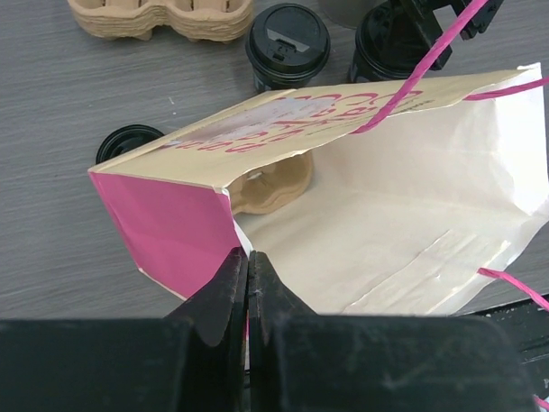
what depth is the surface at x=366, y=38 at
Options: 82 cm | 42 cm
42 cm

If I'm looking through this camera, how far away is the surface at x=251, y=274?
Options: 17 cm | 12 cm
12 cm

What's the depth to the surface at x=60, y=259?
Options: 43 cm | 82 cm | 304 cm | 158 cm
43 cm

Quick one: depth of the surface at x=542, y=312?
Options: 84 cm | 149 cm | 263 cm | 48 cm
48 cm

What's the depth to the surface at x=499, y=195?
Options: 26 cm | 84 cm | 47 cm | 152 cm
26 cm

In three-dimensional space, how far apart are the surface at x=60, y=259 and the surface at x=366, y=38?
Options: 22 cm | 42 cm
42 cm

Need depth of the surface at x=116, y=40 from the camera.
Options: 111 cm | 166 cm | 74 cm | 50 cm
50 cm

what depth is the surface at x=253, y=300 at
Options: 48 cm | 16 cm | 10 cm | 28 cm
10 cm

